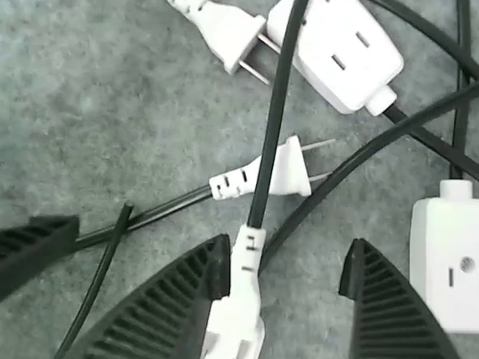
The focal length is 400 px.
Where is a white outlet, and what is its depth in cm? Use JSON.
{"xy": [457, 269], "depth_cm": 14.9}
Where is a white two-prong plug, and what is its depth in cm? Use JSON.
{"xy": [231, 32], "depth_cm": 15.4}
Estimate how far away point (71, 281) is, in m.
0.17
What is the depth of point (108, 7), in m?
0.17
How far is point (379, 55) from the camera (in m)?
0.15
